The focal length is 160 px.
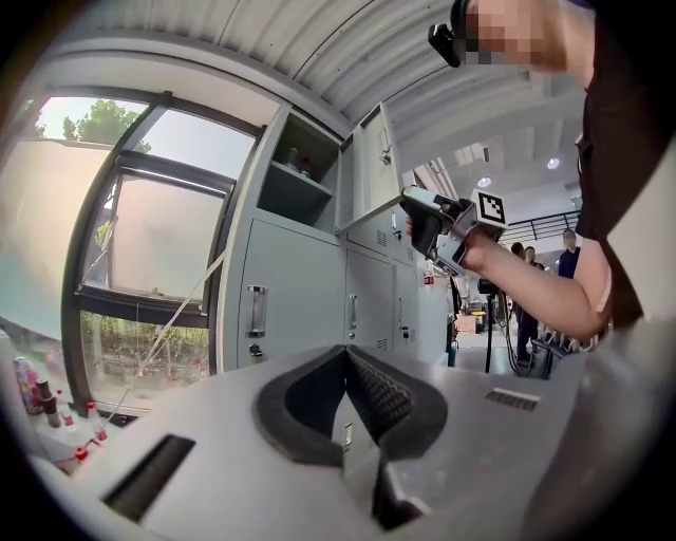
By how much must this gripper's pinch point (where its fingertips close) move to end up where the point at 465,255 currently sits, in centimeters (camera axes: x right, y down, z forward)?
(20.6, -7.8, 12.4)

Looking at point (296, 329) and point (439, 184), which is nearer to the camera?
point (296, 329)

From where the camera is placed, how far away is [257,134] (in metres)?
1.015

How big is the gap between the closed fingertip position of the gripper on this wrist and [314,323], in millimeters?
312

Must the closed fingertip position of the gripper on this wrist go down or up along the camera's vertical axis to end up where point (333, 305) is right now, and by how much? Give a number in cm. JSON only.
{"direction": "down", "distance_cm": 5.2}

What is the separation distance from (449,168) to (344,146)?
18.380 ft

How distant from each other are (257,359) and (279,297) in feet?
0.476

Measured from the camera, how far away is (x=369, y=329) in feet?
1.783

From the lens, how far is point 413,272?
862 millimetres

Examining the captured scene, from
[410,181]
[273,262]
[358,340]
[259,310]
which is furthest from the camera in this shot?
[410,181]

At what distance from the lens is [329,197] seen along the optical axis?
0.584 meters

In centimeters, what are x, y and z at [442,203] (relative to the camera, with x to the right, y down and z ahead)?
(17.5, -11.4, 23.8)

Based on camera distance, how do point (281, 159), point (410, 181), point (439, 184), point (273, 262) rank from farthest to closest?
point (439, 184) > point (410, 181) > point (281, 159) > point (273, 262)

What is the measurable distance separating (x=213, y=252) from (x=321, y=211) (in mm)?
709

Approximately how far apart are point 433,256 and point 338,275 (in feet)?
0.892

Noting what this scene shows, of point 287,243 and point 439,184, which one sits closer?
point 287,243

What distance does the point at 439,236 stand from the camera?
24.7cm

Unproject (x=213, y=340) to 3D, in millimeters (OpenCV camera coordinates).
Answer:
(-687, 389, 691)

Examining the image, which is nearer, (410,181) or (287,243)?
(287,243)

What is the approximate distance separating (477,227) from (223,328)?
488 millimetres

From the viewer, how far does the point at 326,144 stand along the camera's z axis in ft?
1.850

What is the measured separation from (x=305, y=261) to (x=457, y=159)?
5977 millimetres

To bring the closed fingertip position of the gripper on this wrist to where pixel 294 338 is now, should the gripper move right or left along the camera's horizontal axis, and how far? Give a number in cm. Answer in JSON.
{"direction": "left", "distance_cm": 11.9}

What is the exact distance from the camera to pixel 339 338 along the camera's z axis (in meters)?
0.450

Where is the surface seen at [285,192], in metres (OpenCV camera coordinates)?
(-0.206, -0.287, 0.549)

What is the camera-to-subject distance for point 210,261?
2.623 ft

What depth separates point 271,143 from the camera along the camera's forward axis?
1.205 ft
